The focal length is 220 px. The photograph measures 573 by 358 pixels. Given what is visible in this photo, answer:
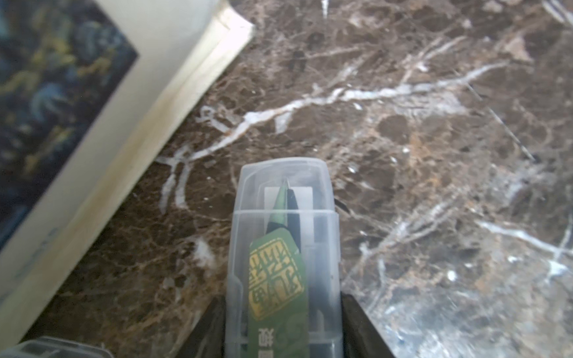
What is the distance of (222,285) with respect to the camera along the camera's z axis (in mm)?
101

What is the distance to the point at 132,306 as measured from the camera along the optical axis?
0.326ft

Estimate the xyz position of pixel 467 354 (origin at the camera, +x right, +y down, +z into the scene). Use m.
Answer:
(0.076, 0.070, 0.094)

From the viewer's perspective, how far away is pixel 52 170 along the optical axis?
0.201 feet

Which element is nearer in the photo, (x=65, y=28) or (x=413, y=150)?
(x=65, y=28)

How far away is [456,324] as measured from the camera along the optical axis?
96mm

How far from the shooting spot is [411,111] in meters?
0.119

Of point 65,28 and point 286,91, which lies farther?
point 286,91

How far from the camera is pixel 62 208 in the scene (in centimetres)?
7.3

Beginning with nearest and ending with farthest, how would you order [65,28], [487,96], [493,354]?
[65,28], [493,354], [487,96]

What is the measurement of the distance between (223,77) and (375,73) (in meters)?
0.086

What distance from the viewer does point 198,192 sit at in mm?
111

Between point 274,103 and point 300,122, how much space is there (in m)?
0.018

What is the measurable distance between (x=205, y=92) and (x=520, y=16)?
0.186 m

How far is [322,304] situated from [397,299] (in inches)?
1.80

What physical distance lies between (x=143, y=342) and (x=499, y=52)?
229 millimetres

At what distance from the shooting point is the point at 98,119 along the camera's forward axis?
66 millimetres

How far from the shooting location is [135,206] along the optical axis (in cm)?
11.0

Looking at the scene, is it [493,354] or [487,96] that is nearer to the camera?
[493,354]

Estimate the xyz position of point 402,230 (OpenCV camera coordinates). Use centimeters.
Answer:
(5.5, 2.3, 10.6)

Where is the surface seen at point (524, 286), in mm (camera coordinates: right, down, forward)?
(106, 45, 99)

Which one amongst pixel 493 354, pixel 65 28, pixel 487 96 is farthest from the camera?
pixel 487 96

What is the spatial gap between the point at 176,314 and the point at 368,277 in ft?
0.291
